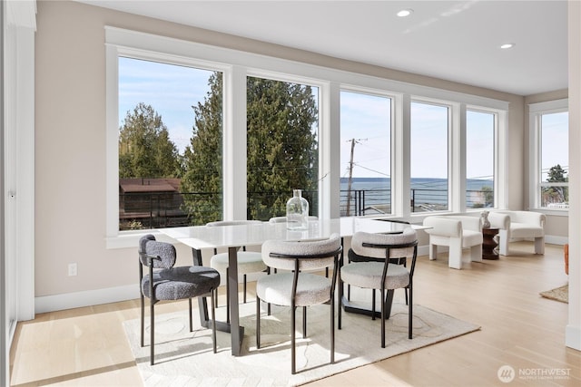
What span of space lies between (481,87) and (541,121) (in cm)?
162

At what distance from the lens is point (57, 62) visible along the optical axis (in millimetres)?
3355

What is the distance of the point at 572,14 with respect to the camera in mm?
2533

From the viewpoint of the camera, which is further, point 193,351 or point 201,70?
point 201,70

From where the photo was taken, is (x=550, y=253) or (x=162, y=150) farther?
(x=550, y=253)

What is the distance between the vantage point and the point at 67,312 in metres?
3.31

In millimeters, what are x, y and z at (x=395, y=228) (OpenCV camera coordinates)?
(844, 285, 3207)

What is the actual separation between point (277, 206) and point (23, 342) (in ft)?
8.81

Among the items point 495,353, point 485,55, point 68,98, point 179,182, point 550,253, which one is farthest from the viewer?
point 550,253

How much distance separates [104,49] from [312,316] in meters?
2.94

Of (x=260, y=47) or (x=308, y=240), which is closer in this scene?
(x=308, y=240)

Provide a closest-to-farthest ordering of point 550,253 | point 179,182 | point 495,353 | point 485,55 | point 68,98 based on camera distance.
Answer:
point 495,353 < point 68,98 < point 179,182 < point 485,55 < point 550,253

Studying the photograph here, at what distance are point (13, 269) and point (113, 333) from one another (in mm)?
959

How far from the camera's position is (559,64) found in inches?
209

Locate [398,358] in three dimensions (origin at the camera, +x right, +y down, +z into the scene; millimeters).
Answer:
(660, 1006, 2426)

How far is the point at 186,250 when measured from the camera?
13.0 ft

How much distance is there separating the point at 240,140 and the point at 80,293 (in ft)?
6.89

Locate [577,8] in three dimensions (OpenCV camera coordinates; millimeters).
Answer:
(1802, -1162, 2500)

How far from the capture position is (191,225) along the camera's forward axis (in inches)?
162

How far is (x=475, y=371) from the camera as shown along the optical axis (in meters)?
2.26

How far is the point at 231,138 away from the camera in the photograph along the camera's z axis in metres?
4.25

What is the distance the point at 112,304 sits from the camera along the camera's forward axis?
3510 millimetres

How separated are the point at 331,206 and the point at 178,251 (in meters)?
1.99
